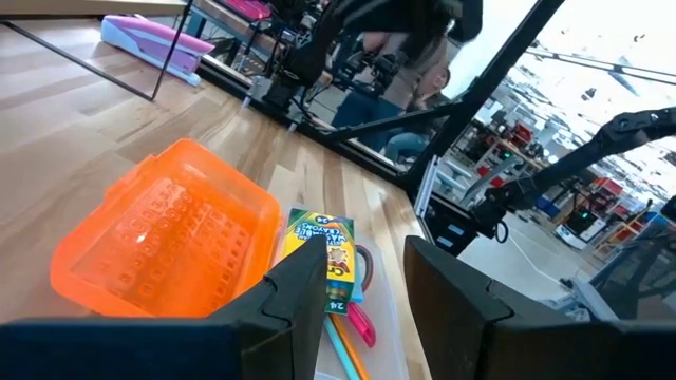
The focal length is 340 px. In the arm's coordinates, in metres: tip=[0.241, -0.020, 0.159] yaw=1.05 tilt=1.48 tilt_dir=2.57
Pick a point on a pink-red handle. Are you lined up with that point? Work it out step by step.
Pink-red handle: at (359, 323)
Going straight down, the gripper lands: below the picture
Offset right in the picture ≈ 0.112 m
Offset up in the picture ≈ 0.164 m
Picture right, in the arm's axes = (cos(yaw), sin(yaw)) = (cos(1.05), sin(1.05)) = (0.498, 0.867)
Picture up, in the arm's axes = (-sin(yaw), cos(yaw)) = (-0.867, 0.498)
Move = offset right * picture right + offset up * picture up = 0.112 * (0.498, 0.867) + 0.164 * (-0.867, 0.498) = (-0.086, 0.179) m
New position = tip + move = (0.241, -0.020) + (-0.086, 0.179) = (0.155, 0.159) m
Length of the move = sqrt((-0.086)^2 + 0.179^2) = 0.199 m
Lined up (within 0.02 m)? 0.199 >= 0.02, so no
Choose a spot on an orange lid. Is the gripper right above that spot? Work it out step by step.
Orange lid: at (164, 245)
Going straight down, the gripper lands: below the picture
Offset right in the picture ≈ -0.088 m
Offset up in the picture ≈ 0.164 m
Picture right, in the arm's axes = (cos(yaw), sin(yaw)) = (cos(1.05), sin(1.05)) = (0.498, 0.867)
Picture up, in the arm's axes = (-sin(yaw), cos(yaw)) = (-0.867, 0.498)
Move = offset right * picture right + offset up * picture up = -0.088 * (0.498, 0.867) + 0.164 * (-0.867, 0.498) = (-0.186, 0.005) m
New position = tip + move = (0.241, -0.020) + (-0.186, 0.005) = (0.055, -0.015) m
Length of the move = sqrt((-0.186)^2 + 0.005^2) = 0.186 m
Lined up (within 0.02 m)? 0.186 >= 0.02, so no
